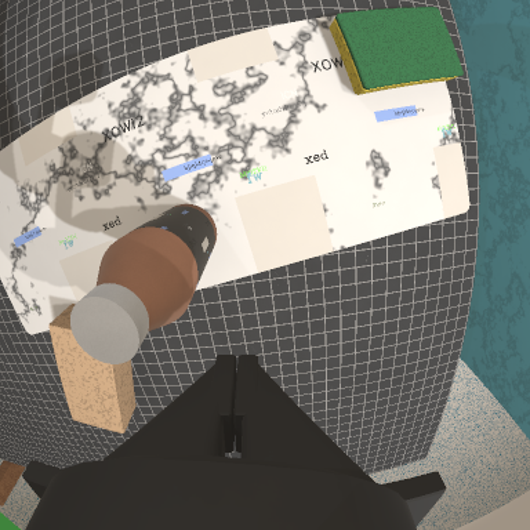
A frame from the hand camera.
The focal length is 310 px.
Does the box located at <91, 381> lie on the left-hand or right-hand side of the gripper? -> Hmm, left.
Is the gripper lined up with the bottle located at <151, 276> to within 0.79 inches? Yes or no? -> No
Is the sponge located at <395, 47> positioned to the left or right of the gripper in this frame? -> Right!
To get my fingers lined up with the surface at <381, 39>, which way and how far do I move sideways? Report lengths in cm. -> 10.7 centimetres to the right, more or less.
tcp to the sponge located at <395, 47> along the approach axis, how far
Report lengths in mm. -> Roughly 142 millimetres ahead of the tips.
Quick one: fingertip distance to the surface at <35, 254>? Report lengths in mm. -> 283 millimetres in a straight line.
